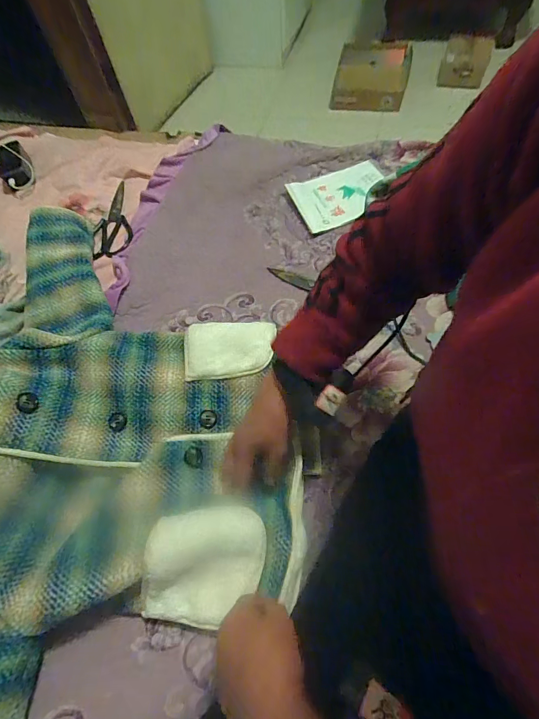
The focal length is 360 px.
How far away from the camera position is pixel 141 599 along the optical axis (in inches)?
16.51

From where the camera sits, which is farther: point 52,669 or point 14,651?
point 52,669

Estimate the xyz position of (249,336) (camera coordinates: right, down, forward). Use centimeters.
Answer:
(-2.9, -3.4, 52.9)

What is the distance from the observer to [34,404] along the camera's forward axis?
46.4cm

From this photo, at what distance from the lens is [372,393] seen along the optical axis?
20.91 inches

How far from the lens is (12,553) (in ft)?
1.341

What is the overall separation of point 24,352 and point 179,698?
18.29 inches

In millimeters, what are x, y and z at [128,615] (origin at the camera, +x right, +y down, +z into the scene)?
(-168, 304, 430)

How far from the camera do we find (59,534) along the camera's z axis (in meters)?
0.439

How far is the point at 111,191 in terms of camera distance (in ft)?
2.605

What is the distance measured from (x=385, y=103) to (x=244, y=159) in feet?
7.049

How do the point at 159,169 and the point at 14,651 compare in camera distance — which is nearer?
the point at 14,651

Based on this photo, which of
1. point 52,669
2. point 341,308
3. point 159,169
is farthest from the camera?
point 159,169

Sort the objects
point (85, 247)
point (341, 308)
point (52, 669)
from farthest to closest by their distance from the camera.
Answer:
point (85, 247), point (52, 669), point (341, 308)

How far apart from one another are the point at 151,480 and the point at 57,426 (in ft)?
0.494

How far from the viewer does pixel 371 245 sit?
332 millimetres

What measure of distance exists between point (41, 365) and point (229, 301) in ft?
0.988

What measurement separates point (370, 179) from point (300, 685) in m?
0.779

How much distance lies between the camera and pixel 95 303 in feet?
1.894

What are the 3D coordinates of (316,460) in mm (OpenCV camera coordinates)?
(63, 134, 486)

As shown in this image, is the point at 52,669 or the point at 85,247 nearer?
the point at 52,669

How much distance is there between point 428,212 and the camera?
28.2 centimetres
